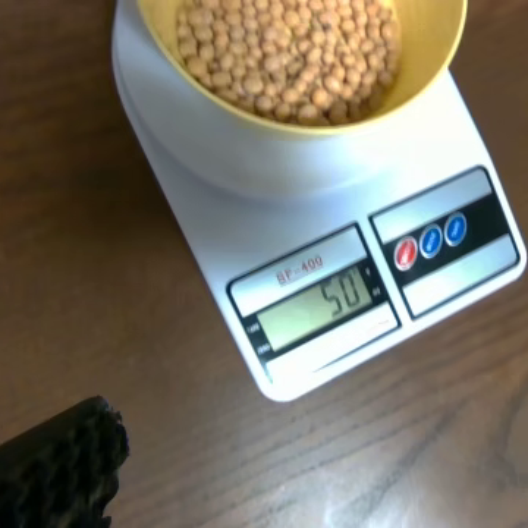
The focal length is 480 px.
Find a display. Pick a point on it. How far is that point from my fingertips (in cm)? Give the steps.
Where the fingertips would meet: pixel (331, 432), depth: about 9.5 cm
Display: pixel (336, 298), depth: about 22.5 cm
Forward = object depth - fingertip depth = 22.5 - 9.5 = 13.0 cm
Right of the fingertips: about 0.1 cm
Down from the fingertips: about -1.8 cm
Total distance = sqrt(forward^2 + right^2 + down^2) = sqrt(13.0^2 + 0.1^2 + (-1.8)^2) = 13.1 cm
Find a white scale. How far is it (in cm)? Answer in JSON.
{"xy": [349, 257], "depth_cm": 22.6}
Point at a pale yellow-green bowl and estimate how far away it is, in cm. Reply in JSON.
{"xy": [434, 44], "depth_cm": 18.9}
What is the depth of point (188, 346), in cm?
22.8
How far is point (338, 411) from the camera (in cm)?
23.9
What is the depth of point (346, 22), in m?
0.207
